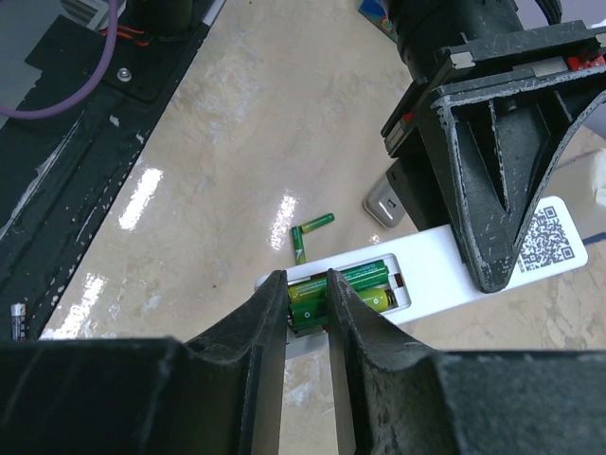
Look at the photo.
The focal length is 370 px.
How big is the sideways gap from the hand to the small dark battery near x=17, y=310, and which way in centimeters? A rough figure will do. left 24
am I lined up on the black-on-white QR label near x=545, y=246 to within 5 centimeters No
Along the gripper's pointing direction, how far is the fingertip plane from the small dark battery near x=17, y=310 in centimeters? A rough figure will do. 6
